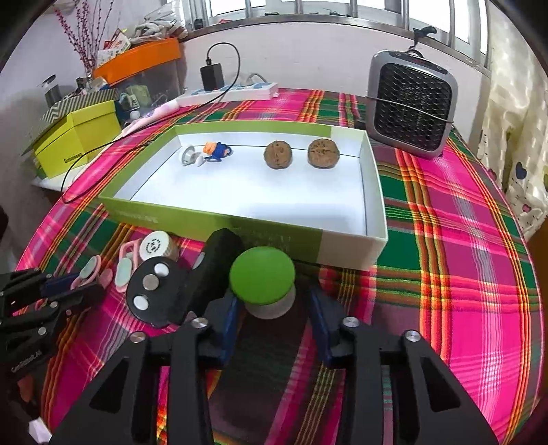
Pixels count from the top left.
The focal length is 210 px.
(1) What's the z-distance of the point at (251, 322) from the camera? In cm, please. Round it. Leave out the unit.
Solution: 12
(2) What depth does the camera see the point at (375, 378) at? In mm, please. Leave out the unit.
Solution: 48
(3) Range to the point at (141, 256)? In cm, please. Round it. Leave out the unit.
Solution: 13
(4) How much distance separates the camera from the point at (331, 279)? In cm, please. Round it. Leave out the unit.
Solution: 13
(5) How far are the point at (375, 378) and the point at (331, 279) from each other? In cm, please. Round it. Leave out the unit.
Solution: 8
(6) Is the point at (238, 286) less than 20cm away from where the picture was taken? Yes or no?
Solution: yes
